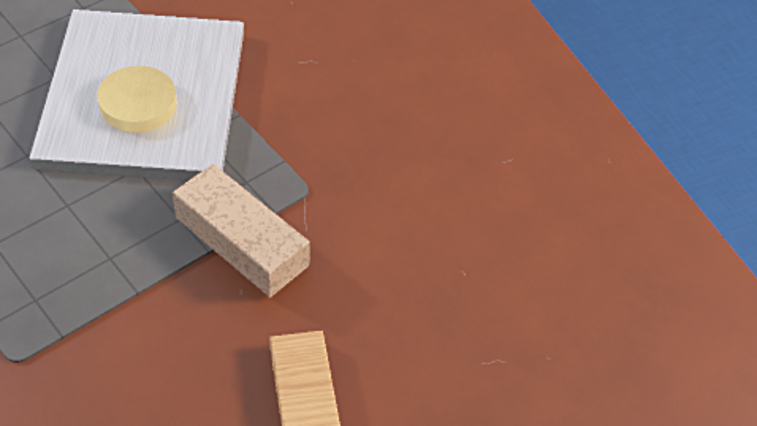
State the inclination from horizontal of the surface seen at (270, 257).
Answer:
0 deg
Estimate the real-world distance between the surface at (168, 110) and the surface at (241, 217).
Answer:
10 cm
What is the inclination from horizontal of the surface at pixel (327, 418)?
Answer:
0 deg
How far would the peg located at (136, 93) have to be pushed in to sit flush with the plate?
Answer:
1 cm
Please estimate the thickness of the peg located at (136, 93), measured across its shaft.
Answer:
5 cm
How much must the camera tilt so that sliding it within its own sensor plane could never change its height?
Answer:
38 deg
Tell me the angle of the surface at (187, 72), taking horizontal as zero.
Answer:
0 deg
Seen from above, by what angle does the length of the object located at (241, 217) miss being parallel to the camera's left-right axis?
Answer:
42 deg
